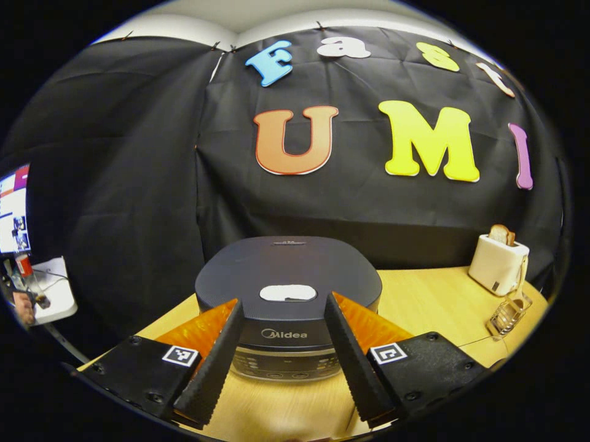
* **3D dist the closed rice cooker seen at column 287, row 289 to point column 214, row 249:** 25.5 inches
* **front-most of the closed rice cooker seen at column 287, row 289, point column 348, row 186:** the closed rice cooker seen at column 287, row 289
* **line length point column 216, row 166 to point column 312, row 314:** 27.5 inches
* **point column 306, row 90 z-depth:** 22.5 inches
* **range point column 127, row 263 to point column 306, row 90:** 39.0 inches
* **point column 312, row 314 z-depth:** 5.3 inches
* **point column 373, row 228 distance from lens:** 21.6 inches
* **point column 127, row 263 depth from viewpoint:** 20.0 inches
